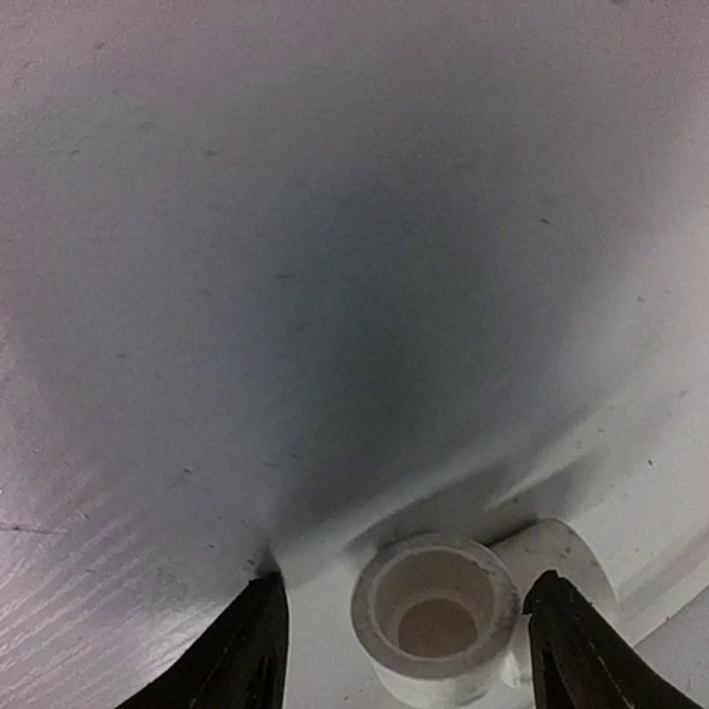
Question: Give the horizontal offset in the image from the fingertips to the white fitting at (432, 613). (in cm) Answer in JSON. Use signs: + is left.
Answer: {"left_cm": -0.3}

Question: Vertical offset of the white fitting at (432, 613) w.r.t. gripper axis, end-effector frame. (in cm) Answer in JSON. Use signs: + is down.
Answer: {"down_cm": 0.2}

